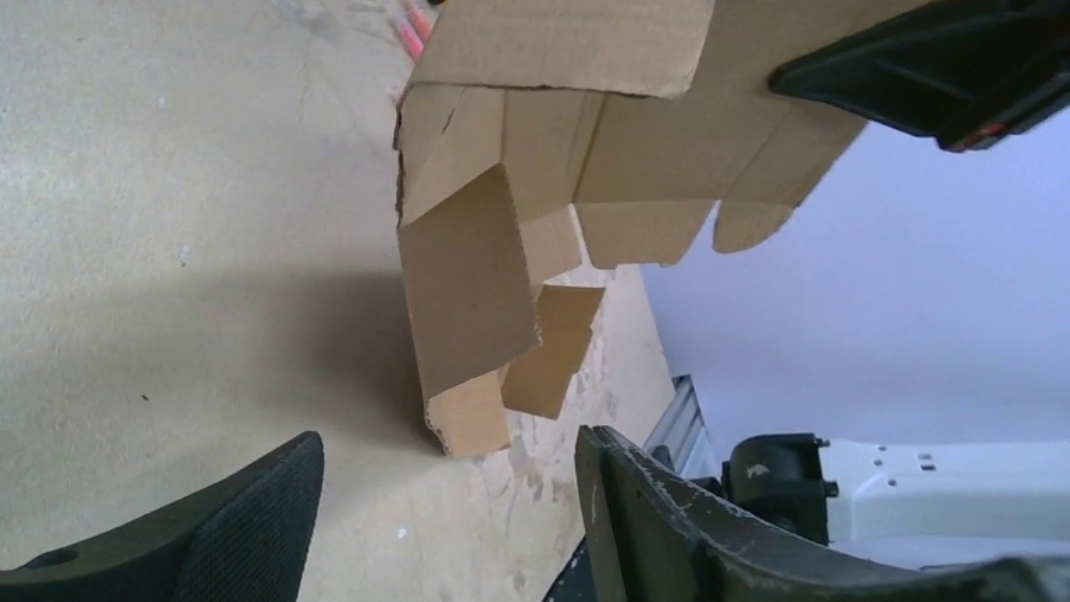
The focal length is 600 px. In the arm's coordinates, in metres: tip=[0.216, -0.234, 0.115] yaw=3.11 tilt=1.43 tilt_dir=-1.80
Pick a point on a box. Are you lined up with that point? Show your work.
Box: pixel (589, 110)
Going straight down, the gripper lands at: (207, 494)
Offset right in the image ≈ 0.073 m
Offset up in the image ≈ 0.175 m
Image right, in the arm's axes = (cos(yaw), sin(yaw)) = (cos(3.11), sin(3.11)) = (-1.000, 0.032)
Image up, in the arm's axes = (-sin(yaw), cos(yaw)) = (-0.032, -1.000)
Move = offset right * image right + offset up * image up = 0.073 * (-1.000, 0.032) + 0.175 * (-0.032, -1.000) = (-0.079, -0.173) m
Target = tip + move = (0.216, -0.234) + (-0.079, -0.173) = (0.137, -0.407) m
Distance to move = sqrt((-0.079)^2 + (-0.173)^2) = 0.190 m
Lined up (within 0.02 m)? 0.190 >= 0.02, so no
